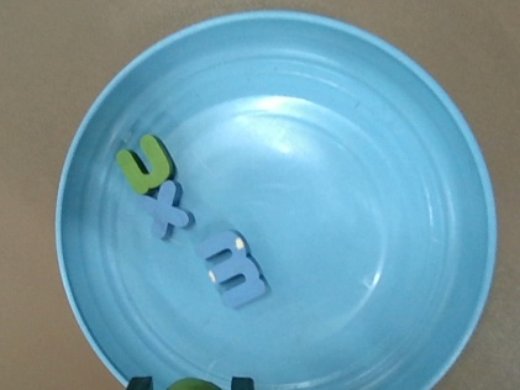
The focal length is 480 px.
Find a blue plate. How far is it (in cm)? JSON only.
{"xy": [313, 141], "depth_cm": 22.6}
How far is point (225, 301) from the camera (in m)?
0.242
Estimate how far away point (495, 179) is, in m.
0.215
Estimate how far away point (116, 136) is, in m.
0.236
